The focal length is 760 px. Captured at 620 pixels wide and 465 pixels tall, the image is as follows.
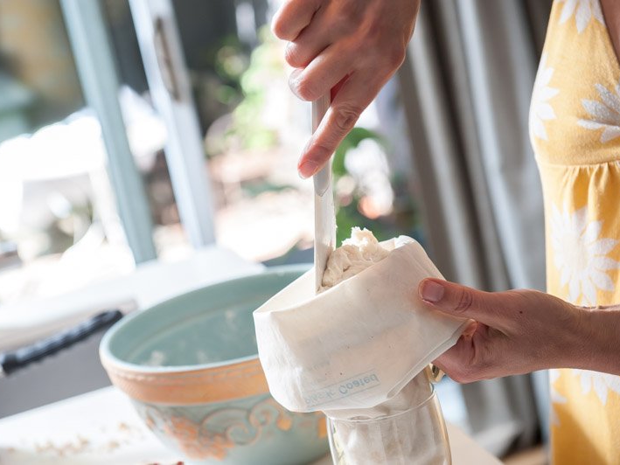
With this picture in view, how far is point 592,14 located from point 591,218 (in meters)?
0.22

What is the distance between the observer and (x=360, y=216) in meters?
2.84

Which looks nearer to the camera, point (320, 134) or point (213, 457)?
point (320, 134)

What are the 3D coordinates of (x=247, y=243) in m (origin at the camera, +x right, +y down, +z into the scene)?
(-0.26, 0.05, 3.16)

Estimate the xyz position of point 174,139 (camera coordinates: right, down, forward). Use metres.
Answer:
(-0.43, -0.30, 2.42)

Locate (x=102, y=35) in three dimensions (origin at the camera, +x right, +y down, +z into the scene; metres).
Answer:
(-0.64, -0.61, 2.33)

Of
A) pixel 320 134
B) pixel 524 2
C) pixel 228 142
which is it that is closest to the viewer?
pixel 320 134

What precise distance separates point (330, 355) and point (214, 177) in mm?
2521

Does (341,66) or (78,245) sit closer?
(341,66)

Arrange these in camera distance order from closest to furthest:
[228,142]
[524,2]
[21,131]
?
1. [524,2]
2. [21,131]
3. [228,142]

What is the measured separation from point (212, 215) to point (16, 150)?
2.13 ft

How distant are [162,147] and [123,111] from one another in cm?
24

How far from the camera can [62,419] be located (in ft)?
3.29

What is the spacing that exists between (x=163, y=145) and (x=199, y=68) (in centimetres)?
45

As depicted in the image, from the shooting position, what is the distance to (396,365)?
551mm

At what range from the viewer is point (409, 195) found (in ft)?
9.81

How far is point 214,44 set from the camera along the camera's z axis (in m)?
2.87

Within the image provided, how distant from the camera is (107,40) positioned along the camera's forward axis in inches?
92.3

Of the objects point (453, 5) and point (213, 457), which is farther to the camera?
point (453, 5)

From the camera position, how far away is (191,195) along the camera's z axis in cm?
248

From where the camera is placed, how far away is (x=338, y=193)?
283 cm

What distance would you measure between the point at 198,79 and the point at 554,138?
2220mm

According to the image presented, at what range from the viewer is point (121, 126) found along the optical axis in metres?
2.38
